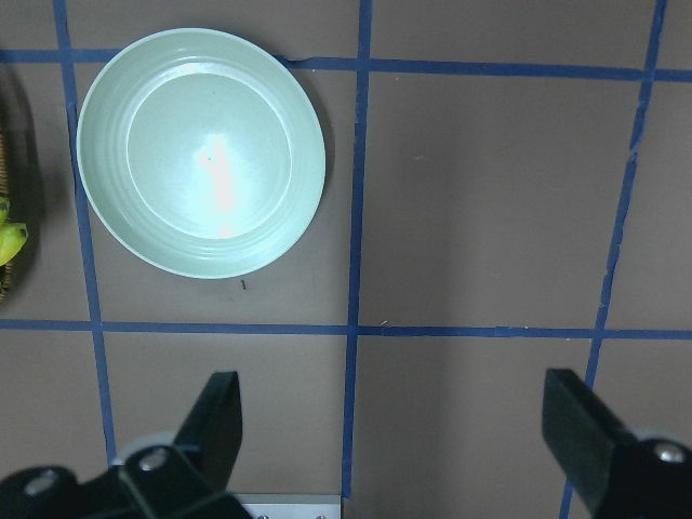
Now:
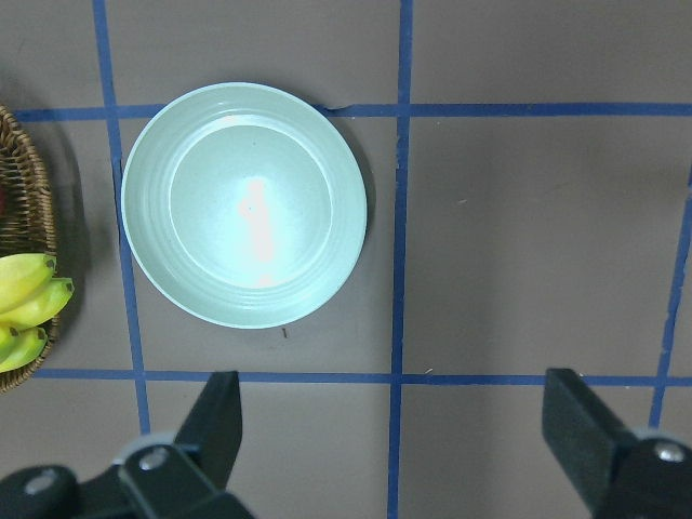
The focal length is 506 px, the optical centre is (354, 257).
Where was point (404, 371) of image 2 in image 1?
[361, 323]
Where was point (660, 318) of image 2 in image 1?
[600, 274]
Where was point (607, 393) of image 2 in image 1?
[549, 344]
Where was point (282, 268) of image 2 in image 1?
[241, 220]
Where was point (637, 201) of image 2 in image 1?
[582, 162]
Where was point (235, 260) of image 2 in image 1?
[194, 210]
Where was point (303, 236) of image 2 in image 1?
[262, 188]
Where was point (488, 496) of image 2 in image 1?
[437, 443]
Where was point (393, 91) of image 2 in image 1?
[353, 45]
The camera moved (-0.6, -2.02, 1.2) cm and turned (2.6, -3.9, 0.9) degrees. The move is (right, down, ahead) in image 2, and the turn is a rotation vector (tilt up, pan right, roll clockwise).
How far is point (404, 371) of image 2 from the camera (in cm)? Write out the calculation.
In image 1: (361, 323)
Lens distortion: small
Without the rotation = (361, 323) rotated by (-2.6, 3.9, -0.9) degrees = (397, 346)
Parallax in y = 346 − 371 = -25 px
Pixels from centre = 346 − 257 = 89 px
Depth = (focal length × move down − pixels from centre × move ahead) ÷ parallax = (506 × (-2.02) − 89 × 1.2) ÷ (-25) = (-1022.12 − 106.8) ÷ (-25) = -1128.92 ÷ (-25) = 45.2 cm
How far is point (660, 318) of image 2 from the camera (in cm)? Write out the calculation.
In image 1: (600, 274)
Lens distortion: small
Without the rotation = (600, 274) rotated by (-2.6, 3.9, -0.9) degrees = (645, 294)
Parallax in y = 294 − 318 = -24 px
Pixels from centre = 294 − 257 = 37 px
Depth = (focal length × move down − pixels from centre × move ahead) ÷ parallax = (506 × (-2.02) − 37 × 1.2) ÷ (-24) = (-1022.12 − 44.4) ÷ (-24) = -1066.52 ÷ (-24) = 44.4 cm
